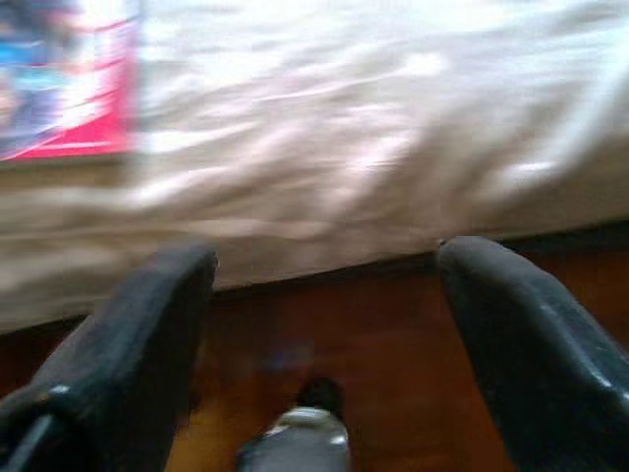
Operator: Let me know the depth of the book at [65, 85]. Measure in m.
Robot: 0.285
Operator: What distance is the spot at pixel [458, 181] from the camera at? Measure in m.
Robot: 0.342
Operator: Estimate the camera's range to the spot at pixel [492, 80]. Measure in m.
Robot: 0.324
Operator: Could you estimate how far the spot at pixel [255, 114] is from the camera? Measure in m.
Robot: 0.302
Operator: I'm checking: the spot at pixel [29, 289] further than 0.47 metres from the camera?
Robot: no
Operator: Could you estimate how far the spot at pixel [167, 137] is from the camera? Measure in m.
Robot: 0.294
Operator: How far is the spot at pixel [380, 143] from me, looking through this camera? Measure in m.
Robot: 0.317
